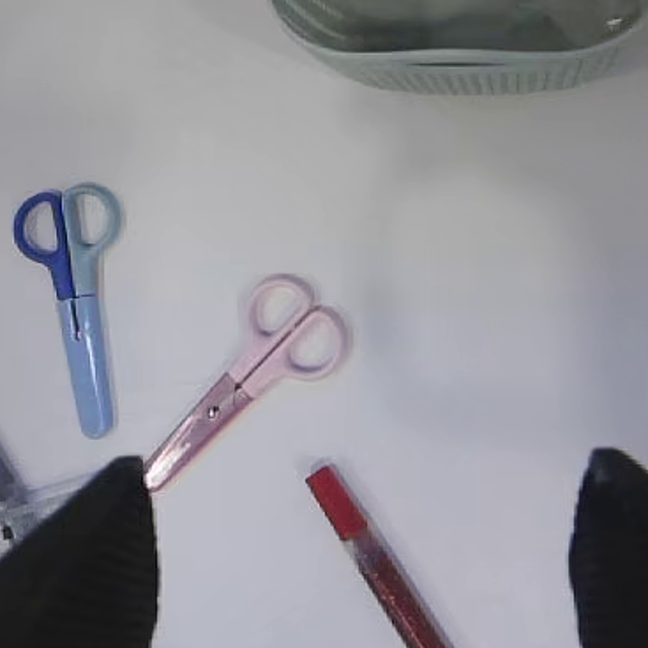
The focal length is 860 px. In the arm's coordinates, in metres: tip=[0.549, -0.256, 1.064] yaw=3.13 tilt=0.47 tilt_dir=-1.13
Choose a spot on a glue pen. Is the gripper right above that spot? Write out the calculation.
Glue pen: pixel (396, 597)
Spot straight below the gripper: (478, 344)
Offset right in the image ≈ -0.035 m
Offset up in the image ≈ -0.109 m
Image right, in the arm's axes = (cos(yaw), sin(yaw)) = (cos(3.13), sin(3.13)) = (-1.000, 0.012)
Image up, in the arm's axes = (-sin(yaw), cos(yaw)) = (-0.012, -1.000)
Move = offset right × image right + offset up × image up = -0.035 × (-1.000, 0.012) + (-0.109) × (-0.012, -1.000) = (0.036, 0.109) m
Target = tip + move = (0.549, -0.256) + (0.036, 0.109) = (0.585, -0.147) m
Length of the move = √(0.036² + 0.109²) = 0.115 m
Lined up (within 0.02 m)? 0.115 ≥ 0.02, so no
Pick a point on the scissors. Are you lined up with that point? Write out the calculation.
Scissors: pixel (71, 262)
Spot straight below the gripper: (478, 344)
Offset right in the image ≈ -0.197 m
Offset up in the image ≈ 0.039 m
Image right, in the arm's axes = (cos(yaw), sin(yaw)) = (cos(3.13), sin(3.13)) = (-1.000, 0.012)
Image up, in the arm's axes = (-sin(yaw), cos(yaw)) = (-0.012, -1.000)
Move = offset right × image right + offset up × image up = -0.197 × (-1.000, 0.012) + 0.039 × (-0.012, -1.000) = (0.197, -0.041) m
Target = tip + move = (0.549, -0.256) + (0.197, -0.041) = (0.746, -0.297) m
Length of the move = √(0.197² + (-0.041)²) = 0.201 m
Lined up (within 0.02 m)? 0.201 ≥ 0.02, so no
